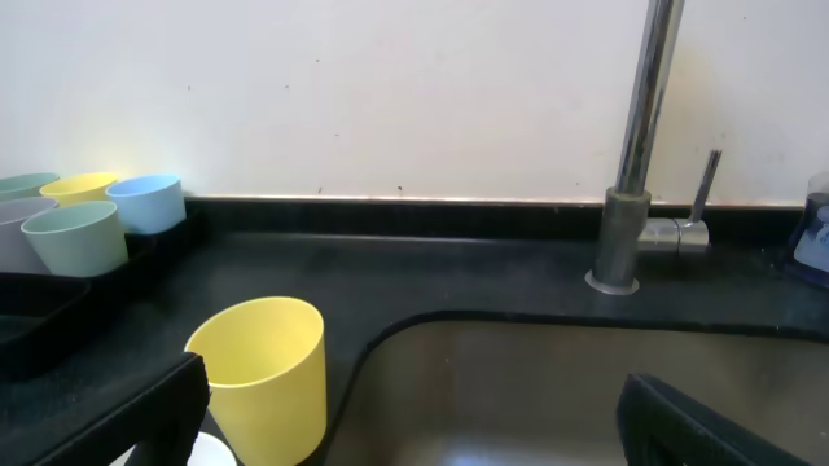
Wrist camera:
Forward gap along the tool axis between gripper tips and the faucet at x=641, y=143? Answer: 28.5 centimetres along the approach axis.
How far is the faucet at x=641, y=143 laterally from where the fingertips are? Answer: Close to 18.8 centimetres right.
